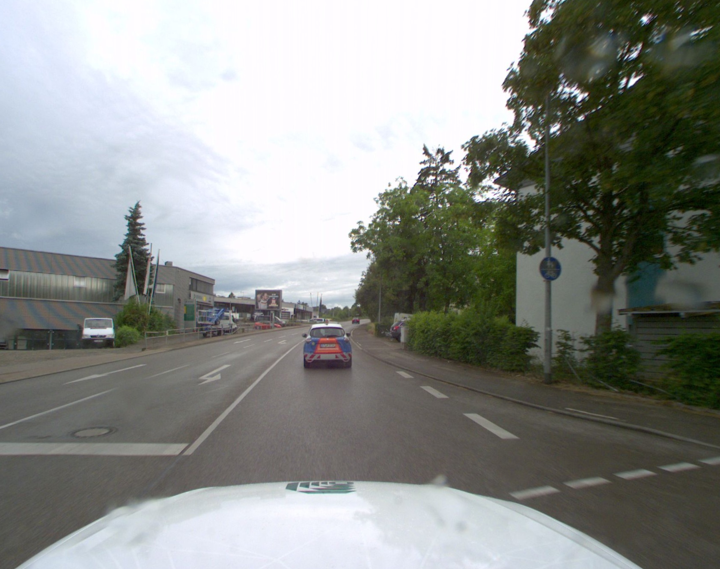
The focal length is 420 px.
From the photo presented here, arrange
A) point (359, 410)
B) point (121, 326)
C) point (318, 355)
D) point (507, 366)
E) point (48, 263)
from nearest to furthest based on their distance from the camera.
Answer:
point (359, 410) < point (507, 366) < point (318, 355) < point (121, 326) < point (48, 263)

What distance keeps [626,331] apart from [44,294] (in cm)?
4264

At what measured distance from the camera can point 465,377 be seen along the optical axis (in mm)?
11255

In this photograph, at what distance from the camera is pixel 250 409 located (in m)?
7.16

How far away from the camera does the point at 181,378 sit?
11240 millimetres

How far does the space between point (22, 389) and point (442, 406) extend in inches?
388

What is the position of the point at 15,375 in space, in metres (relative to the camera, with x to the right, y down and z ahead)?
(-10.21, 2.62, 11.01)

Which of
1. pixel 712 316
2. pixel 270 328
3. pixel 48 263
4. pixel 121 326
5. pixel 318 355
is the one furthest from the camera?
pixel 270 328

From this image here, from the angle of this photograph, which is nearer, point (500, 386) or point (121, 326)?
point (500, 386)

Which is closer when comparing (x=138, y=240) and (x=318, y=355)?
(x=318, y=355)

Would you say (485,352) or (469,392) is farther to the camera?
(485,352)

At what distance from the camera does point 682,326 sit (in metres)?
10.3

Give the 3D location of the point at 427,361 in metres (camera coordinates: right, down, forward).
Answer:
(2.41, 2.85, 15.50)

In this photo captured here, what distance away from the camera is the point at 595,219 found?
1161cm

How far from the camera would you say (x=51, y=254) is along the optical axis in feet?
116

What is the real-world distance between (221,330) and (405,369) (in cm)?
2557

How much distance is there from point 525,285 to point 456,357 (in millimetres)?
4804

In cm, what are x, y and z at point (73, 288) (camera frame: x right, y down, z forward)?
(-2705, 28, 3642)

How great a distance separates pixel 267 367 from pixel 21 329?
32983 millimetres

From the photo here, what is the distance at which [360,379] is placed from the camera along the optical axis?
11.0 meters

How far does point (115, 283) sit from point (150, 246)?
5.52 meters

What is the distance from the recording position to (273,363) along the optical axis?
15396mm

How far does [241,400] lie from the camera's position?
8.02 metres
